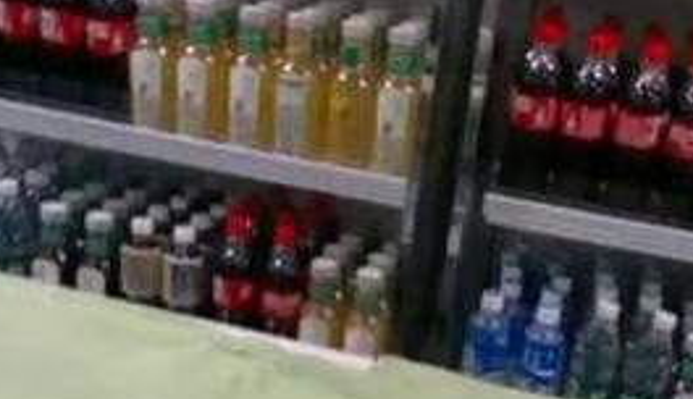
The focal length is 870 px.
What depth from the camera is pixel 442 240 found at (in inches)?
45.06

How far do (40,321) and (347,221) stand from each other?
3.190 ft

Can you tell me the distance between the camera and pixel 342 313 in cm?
131.0

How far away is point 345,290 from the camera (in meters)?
1.318

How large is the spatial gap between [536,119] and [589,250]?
1.075 ft

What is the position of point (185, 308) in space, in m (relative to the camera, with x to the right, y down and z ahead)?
(-0.243, 0.169, 1.362)

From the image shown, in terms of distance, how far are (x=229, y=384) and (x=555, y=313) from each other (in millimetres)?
851

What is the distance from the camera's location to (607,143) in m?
1.169

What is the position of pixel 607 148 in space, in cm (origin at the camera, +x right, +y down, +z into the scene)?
(35.9, -7.1, 117.1)

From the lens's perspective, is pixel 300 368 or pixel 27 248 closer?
pixel 300 368

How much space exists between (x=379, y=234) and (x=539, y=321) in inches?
12.91

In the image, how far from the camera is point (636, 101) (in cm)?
114.0

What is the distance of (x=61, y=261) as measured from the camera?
1.411 meters

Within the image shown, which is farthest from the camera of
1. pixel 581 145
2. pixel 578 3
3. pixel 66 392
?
pixel 578 3

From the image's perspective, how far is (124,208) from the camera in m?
1.458

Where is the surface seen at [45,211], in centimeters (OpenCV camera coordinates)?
(-45.2, 2.3, 140.2)

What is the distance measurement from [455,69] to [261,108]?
1.055ft

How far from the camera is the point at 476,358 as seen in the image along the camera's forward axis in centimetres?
122.6

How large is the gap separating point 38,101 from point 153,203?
0.822ft

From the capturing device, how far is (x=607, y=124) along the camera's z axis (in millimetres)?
1164

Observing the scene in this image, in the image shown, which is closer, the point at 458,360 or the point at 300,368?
the point at 300,368

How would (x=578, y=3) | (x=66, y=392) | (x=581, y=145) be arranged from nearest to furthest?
1. (x=66, y=392)
2. (x=581, y=145)
3. (x=578, y=3)

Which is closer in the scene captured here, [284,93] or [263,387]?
[263,387]
